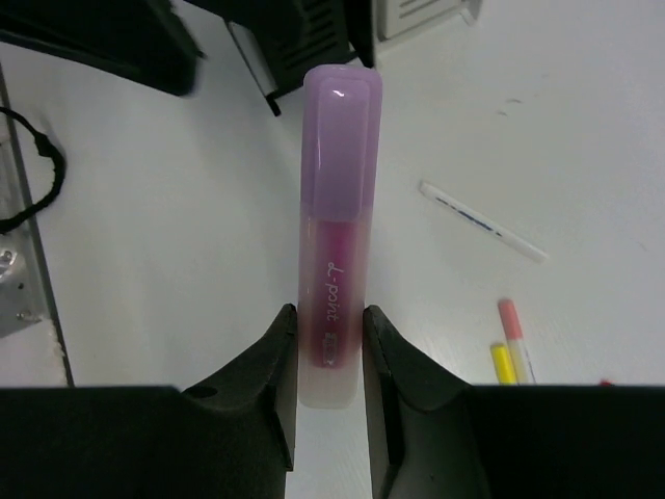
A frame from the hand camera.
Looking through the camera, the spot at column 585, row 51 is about 37.5 cm away.
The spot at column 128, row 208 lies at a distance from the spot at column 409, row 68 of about 30.9 cm.
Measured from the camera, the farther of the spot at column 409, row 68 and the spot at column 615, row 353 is the spot at column 409, row 68.
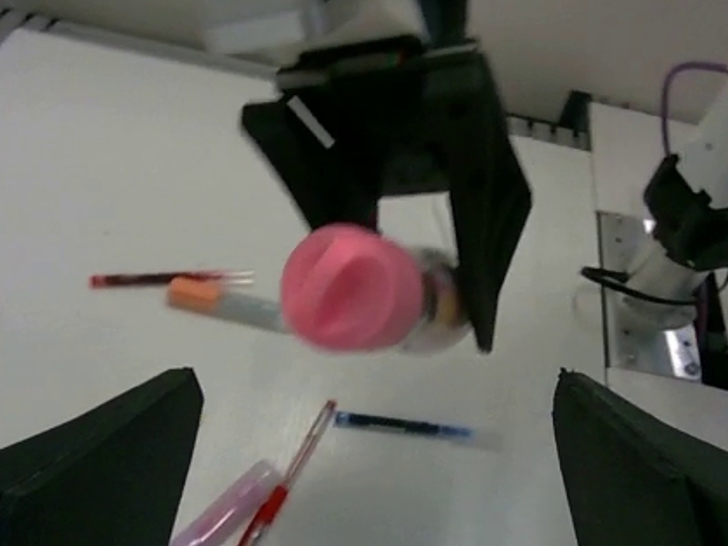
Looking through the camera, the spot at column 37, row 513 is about 8.7 cm away.
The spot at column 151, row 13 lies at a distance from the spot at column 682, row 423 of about 78.4 cm.
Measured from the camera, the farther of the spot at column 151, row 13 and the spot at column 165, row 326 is the spot at column 151, row 13.
